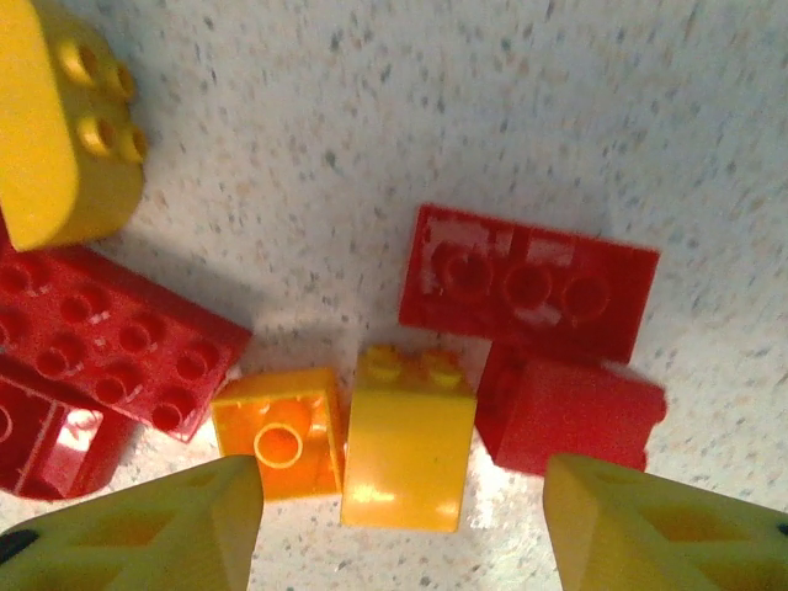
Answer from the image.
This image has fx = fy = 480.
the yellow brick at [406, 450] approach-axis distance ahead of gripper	25 mm
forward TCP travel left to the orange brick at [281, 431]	37 mm
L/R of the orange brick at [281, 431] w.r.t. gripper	left
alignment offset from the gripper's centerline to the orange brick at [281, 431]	34 mm to the left / 21 mm down
